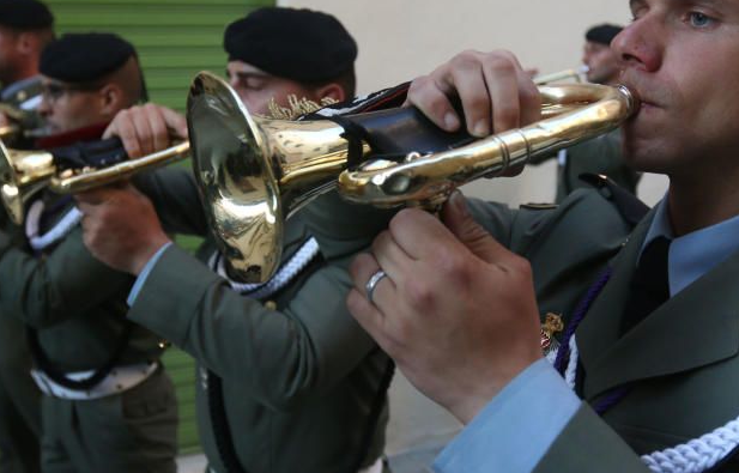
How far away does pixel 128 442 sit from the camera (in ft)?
9.83

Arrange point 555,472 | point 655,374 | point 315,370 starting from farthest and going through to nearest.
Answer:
point 315,370 > point 655,374 > point 555,472

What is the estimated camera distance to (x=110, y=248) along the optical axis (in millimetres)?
2309

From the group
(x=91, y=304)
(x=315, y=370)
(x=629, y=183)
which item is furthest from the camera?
(x=629, y=183)

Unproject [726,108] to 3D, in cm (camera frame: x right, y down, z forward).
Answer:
(45, -16, 114)

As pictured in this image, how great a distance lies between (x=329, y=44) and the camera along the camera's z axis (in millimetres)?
2478

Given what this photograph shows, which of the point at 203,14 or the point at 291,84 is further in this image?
the point at 203,14

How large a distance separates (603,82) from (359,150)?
0.56 metres

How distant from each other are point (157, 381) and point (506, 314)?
2.44m

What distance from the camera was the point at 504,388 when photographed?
916mm

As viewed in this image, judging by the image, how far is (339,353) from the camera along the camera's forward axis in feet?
6.64

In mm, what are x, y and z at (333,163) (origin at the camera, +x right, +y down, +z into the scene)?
(-42, -87, 1100)

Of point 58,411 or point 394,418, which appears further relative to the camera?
point 394,418

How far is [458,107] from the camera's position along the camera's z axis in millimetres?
1104

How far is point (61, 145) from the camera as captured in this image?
275 cm

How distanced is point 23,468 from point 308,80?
2504 millimetres

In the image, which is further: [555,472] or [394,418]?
[394,418]

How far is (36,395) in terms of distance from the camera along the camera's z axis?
3.86 m

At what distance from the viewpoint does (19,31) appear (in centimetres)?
409

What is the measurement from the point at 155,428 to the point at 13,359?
1075mm

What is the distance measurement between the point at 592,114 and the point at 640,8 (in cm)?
24

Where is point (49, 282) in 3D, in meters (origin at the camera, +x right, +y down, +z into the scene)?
(-0.98, 0.14, 2.84)

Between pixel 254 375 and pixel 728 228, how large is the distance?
113 centimetres
